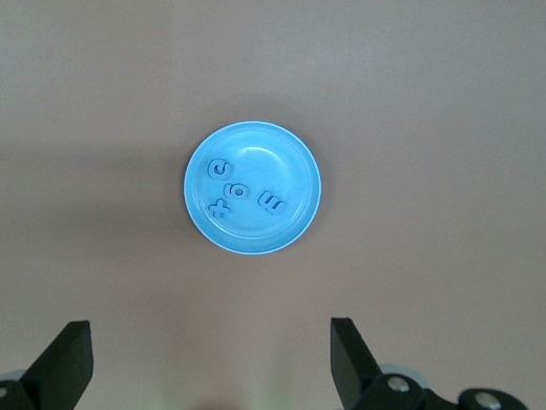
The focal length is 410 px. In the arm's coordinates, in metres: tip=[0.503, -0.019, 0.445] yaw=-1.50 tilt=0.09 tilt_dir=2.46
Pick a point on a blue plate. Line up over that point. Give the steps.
Blue plate: pixel (252, 181)
Where the gripper would land: (244, 164)
Gap right in the image ~ 0.011 m
Gap up in the image ~ -0.025 m
Image right, in the arm's axes = (cos(yaw), sin(yaw)) = (cos(-1.50), sin(-1.50)) = (0.071, -0.997)
Image up, in the arm's axes = (-sin(yaw), cos(yaw)) = (0.997, 0.071)
Move = gap right * image right + gap up * image up = 0.011 * (0.071, -0.997) + (-0.025) * (0.997, 0.071) = (-0.024, -0.013) m
Target = tip + move = (0.503, -0.019) + (-0.024, -0.013) = (0.479, -0.032) m
Distance to move = sqrt((-0.024)**2 + (-0.013)**2) = 0.027 m
Lined up already (within 0.02 m)? 0.027 >= 0.02, so no
